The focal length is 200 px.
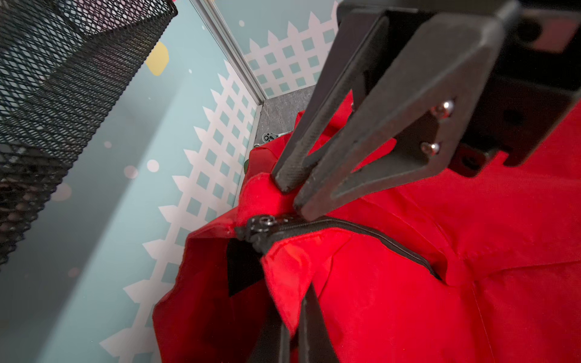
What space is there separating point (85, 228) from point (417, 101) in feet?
1.26

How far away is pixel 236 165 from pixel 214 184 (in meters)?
0.10

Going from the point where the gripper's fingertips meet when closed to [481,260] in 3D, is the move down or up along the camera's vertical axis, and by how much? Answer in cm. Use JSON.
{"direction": "down", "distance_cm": 4.7}

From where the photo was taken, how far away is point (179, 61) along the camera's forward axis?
43.8 cm

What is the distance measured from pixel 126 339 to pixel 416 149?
426 mm

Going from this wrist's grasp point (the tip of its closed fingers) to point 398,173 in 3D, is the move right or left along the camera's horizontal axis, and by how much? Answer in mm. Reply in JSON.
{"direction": "right", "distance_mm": 49}

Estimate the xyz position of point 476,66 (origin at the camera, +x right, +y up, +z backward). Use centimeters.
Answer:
(5.5, 3.1, -6.1)

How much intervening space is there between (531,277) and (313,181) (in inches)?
12.08

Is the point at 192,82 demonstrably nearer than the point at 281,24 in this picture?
Yes

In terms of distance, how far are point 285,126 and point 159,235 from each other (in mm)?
379

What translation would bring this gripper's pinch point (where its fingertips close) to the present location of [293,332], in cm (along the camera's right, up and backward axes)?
(0.0, 0.3, 2.9)

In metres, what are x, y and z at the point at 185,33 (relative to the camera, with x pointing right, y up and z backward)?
(-0.245, 0.305, -0.461)

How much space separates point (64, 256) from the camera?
249mm

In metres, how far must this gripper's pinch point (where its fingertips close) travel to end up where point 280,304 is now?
0.03

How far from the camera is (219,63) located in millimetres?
556

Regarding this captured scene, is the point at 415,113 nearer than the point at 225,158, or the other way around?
the point at 415,113

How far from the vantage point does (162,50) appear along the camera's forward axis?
15.81 inches

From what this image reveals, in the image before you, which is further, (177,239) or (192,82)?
(192,82)

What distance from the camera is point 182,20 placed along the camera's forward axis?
45.6 cm

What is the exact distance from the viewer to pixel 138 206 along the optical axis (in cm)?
33.0

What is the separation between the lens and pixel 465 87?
0.07 meters

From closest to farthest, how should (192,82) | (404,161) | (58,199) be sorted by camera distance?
(404,161) < (58,199) < (192,82)

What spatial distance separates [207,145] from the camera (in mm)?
481

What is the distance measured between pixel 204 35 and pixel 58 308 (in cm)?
55.8

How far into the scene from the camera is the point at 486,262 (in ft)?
0.81

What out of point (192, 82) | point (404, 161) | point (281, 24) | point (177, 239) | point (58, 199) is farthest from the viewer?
point (281, 24)

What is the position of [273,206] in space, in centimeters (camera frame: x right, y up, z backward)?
(-0.9, -1.2, -9.0)
